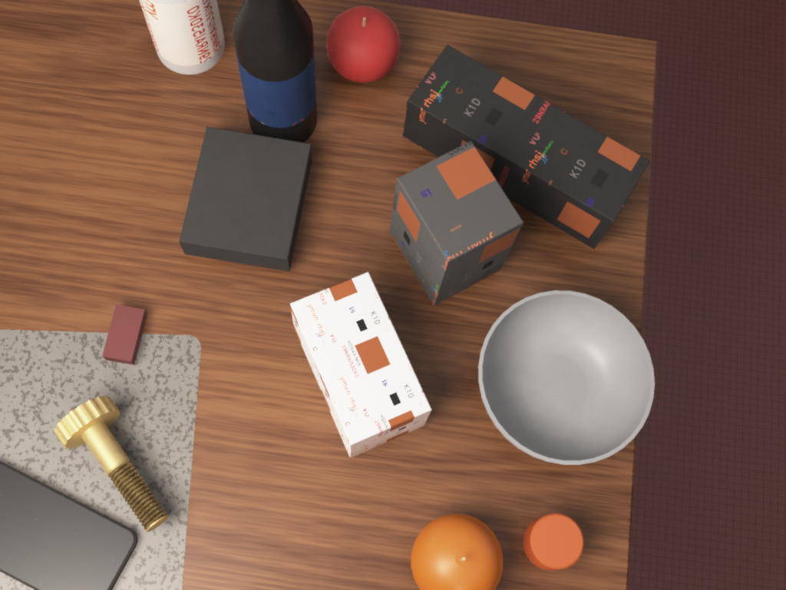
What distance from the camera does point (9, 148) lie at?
0.83 metres

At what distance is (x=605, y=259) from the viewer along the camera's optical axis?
827 mm

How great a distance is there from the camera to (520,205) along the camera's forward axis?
0.84 metres

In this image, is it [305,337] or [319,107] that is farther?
[319,107]

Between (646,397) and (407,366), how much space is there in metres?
0.19

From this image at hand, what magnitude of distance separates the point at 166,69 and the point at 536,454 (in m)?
0.47

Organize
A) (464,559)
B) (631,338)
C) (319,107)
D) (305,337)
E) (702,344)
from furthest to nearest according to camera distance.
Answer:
(702,344) → (319,107) → (631,338) → (305,337) → (464,559)

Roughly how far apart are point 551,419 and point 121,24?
0.52 metres

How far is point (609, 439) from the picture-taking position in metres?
0.76

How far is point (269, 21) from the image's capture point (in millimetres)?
678

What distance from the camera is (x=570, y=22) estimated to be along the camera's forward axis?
1.71m

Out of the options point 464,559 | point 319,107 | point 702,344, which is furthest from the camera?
point 702,344

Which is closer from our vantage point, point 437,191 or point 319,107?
point 437,191

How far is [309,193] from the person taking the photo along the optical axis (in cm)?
83.1

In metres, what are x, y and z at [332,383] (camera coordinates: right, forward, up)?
(-0.044, 0.709, -0.065)

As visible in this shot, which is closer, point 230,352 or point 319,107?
point 230,352

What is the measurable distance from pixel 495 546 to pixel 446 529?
0.04m

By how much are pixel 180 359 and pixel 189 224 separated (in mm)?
109

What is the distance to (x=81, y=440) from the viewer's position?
2.430 feet

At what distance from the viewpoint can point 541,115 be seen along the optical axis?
79.2 centimetres

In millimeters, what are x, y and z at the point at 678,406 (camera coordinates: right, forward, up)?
(447, 1507, -174)

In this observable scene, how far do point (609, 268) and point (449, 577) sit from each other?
0.990ft

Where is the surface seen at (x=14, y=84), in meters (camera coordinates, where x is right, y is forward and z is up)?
(-0.333, 0.847, 0.185)
